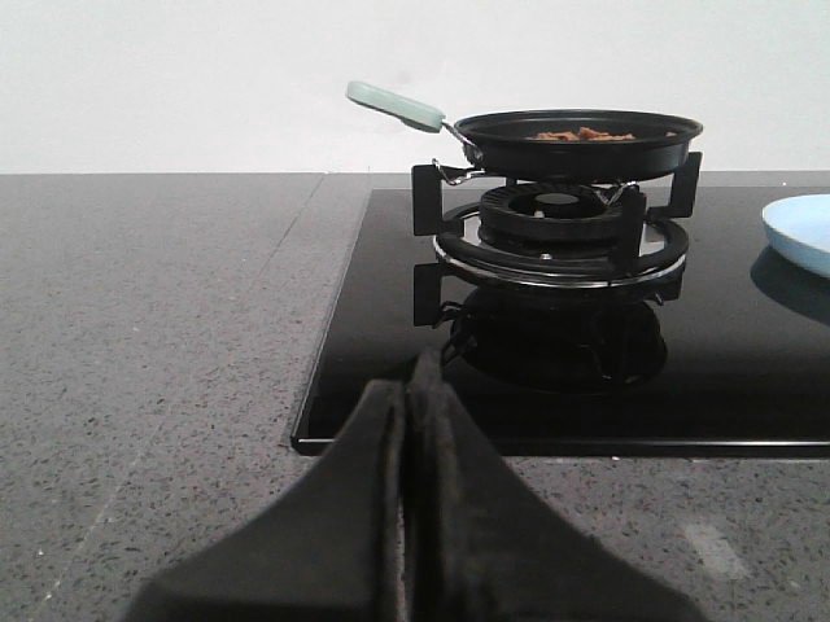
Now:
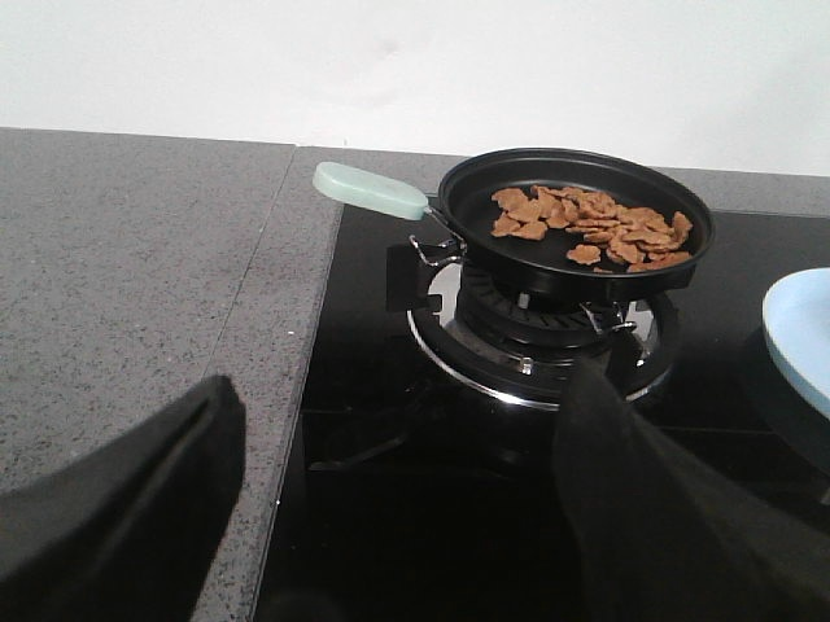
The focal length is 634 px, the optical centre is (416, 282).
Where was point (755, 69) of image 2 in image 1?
[728, 74]
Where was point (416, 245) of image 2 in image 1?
[438, 166]
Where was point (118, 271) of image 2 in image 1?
[170, 238]
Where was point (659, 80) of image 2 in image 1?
[644, 91]
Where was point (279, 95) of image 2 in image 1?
[308, 128]
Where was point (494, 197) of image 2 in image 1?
hidden
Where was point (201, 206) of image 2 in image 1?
[242, 205]
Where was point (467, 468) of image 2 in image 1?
[498, 321]
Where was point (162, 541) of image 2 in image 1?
on the gripper
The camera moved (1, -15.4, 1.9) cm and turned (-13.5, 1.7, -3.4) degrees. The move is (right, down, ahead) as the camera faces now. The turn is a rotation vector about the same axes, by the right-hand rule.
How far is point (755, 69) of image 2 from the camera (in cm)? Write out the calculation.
In image 1: (728, 74)
Lens distortion: small
Corrected for the turn = (728, 74) rotated by (13.5, -1.7, 3.4) degrees = (755, -83)
Parallax in y = -83 - 69 = -152 px
Pixels from centre = -83 - 282 = -365 px
Depth = (focal length * move down - pixels from centre * move ahead) / parallax = (634 * (-15.4) - (-365) * 1.9) / (-152) = (-9763.6 - (-693.5)) / (-152) = -9070.1 / (-152) = 59.7 cm
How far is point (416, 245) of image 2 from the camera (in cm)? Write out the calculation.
In image 1: (438, 166)
Lens distortion: small
Corrected for the turn = (438, 166) rotated by (13.5, -1.7, 3.4) degrees = (432, 3)
Parallax in y = 3 - 245 = -242 px
Pixels from centre = 3 - 282 = -279 px
Depth = (focal length * move down - pixels from centre * move ahead) / parallax = (634 * (-15.4) - (-279) * 1.9) / (-242) = (-9763.6 - (-530.1)) / (-242) = -9233.5 / (-242) = 38.2 cm
